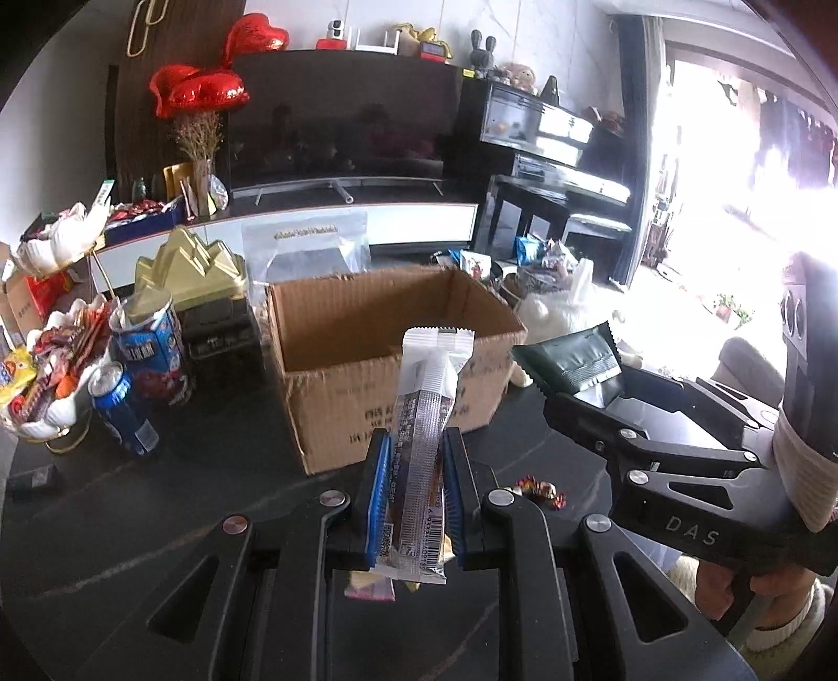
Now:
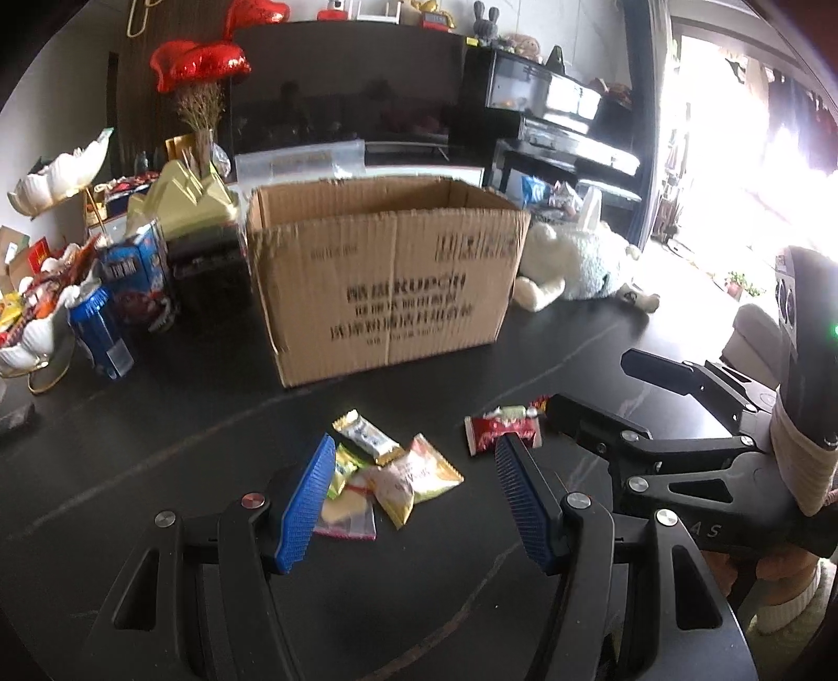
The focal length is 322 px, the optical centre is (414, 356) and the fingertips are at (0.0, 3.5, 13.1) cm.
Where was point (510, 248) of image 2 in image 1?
[506, 361]
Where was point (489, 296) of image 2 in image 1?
[485, 397]
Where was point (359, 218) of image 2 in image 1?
[377, 361]
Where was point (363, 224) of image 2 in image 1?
[381, 367]
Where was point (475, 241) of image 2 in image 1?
[476, 364]
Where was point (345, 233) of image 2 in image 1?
[365, 375]
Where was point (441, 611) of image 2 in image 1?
[445, 647]
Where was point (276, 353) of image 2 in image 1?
[302, 454]
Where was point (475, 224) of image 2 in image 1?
[478, 351]
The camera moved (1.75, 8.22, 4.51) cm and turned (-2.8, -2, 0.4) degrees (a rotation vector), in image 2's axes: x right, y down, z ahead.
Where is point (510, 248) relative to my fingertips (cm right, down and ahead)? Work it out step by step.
Match in image 1: (506, 361)
Lens distortion: too large to triangulate
Estimated depth ≈ 25.9 cm
Right of the camera ≈ 8.3 cm
Down from the camera ≈ -9.4 cm
Offset = (right, down, depth) - fingertips = (8.3, -9.4, 25.9) - (0.0, 3.5, 13.1) = (8.3, -12.9, 12.8) cm
Between the fingers? no
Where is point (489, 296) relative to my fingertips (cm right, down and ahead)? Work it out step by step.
Match in image 1: (485, 397)
Lens distortion: small
Without the rotation = (485, 397) rotated by (2.8, 2, -0.4) degrees = (497, 381)
Disparity in y = 381 - 296 = 85 px
Pixels from centre = 381 - 356 = 25 px
Depth = (focal length · move down - pixels from centre · move ahead) / disparity = (322 · 8.22 - 25 · 4.51) / 85 = (2646.84 - 112.75) / 85 = 2534.09 / 85 = 29.8 cm
Right of the camera ≈ 7.1 cm
Down from the camera ≈ -5.7 cm
Offset = (right, down, depth) - fingertips = (7.1, -5.7, 29.8) - (0.0, 3.5, 13.1) = (7.1, -9.2, 16.7) cm
Between the fingers? no
